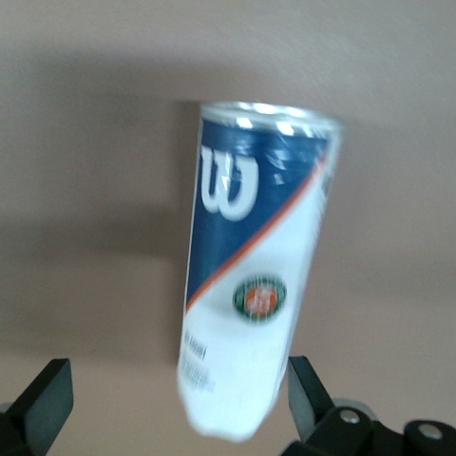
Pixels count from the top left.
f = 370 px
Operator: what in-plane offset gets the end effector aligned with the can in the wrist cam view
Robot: Right: 3.8 cm, up: 9.2 cm.
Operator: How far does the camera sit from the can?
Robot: ~16.3 cm.
